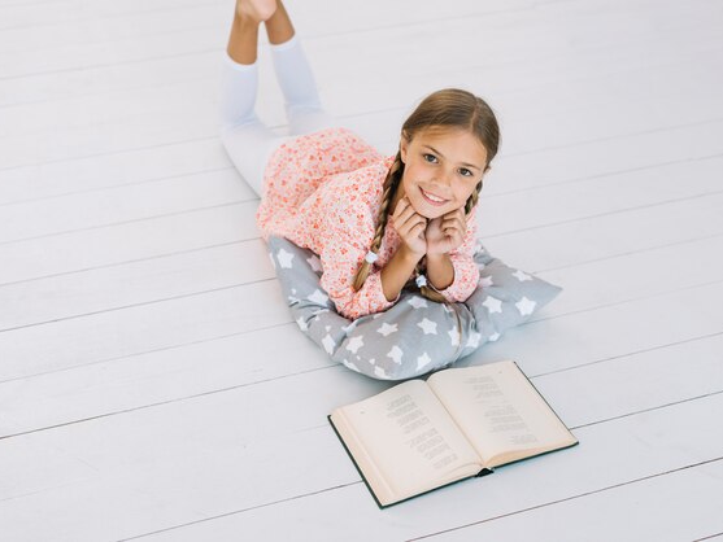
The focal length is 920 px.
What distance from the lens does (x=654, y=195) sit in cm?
209

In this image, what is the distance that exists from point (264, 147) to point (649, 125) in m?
0.99

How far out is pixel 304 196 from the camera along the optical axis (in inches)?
72.4

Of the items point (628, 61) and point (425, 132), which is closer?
point (425, 132)

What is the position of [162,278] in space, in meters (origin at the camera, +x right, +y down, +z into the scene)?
(-0.39, 0.01, 1.82)

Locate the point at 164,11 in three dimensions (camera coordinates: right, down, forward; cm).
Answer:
(-58, -76, 270)

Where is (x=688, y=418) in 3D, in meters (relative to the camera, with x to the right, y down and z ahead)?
(0.56, 0.25, 1.58)

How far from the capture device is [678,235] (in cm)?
197

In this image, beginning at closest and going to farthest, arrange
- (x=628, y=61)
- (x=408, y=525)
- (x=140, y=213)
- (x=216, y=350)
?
(x=408, y=525)
(x=216, y=350)
(x=140, y=213)
(x=628, y=61)

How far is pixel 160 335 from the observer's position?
66.6 inches

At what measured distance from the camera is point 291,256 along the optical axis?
176 cm

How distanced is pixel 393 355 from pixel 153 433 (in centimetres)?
41

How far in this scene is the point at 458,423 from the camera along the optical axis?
149 cm

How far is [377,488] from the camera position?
1.43 metres

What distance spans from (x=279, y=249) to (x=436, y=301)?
0.32m

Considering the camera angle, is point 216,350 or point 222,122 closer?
point 216,350

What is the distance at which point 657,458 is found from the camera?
1507 millimetres

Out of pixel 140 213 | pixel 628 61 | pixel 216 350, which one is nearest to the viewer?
pixel 216 350

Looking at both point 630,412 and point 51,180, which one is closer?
point 630,412

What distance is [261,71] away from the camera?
2.44m

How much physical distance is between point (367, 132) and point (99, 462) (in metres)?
1.08

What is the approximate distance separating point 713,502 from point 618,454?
6.3 inches

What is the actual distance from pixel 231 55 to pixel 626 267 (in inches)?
36.8
